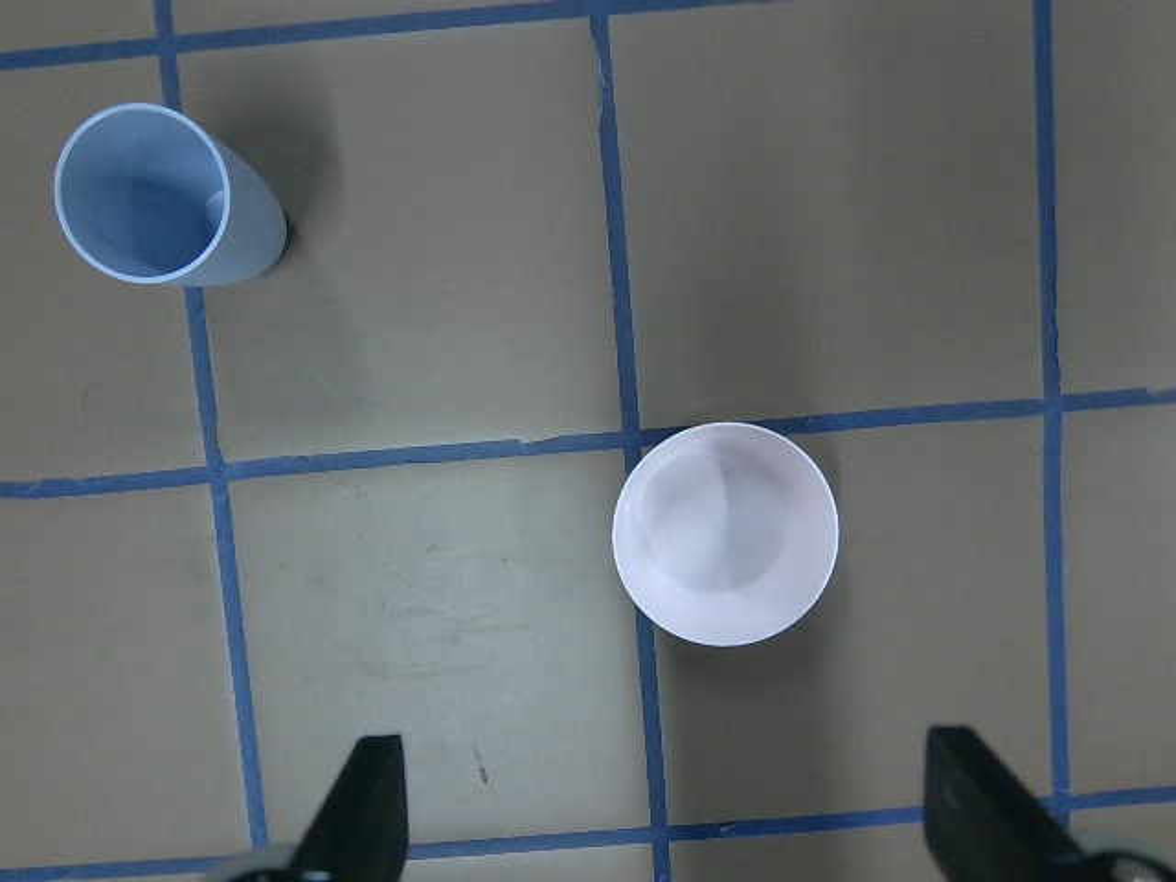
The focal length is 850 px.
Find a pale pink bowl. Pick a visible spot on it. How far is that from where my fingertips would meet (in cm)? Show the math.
Where the fingertips would meet: pixel (658, 749), depth ≈ 16.0 cm
Pale pink bowl: pixel (726, 533), depth ≈ 48.5 cm
Ahead = object depth − fingertip depth = 48.5 − 16.0 = 32.5 cm
Right of the fingertips ≈ 6.3 cm
Down from the fingertips ≈ -0.5 cm
Total distance = √(ahead² + right² + down²) = √(32.5² + 6.3² + (-0.5)²) = 33.1 cm
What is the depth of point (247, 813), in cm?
50.6
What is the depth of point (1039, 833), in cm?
11.2
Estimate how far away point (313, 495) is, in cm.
48.8
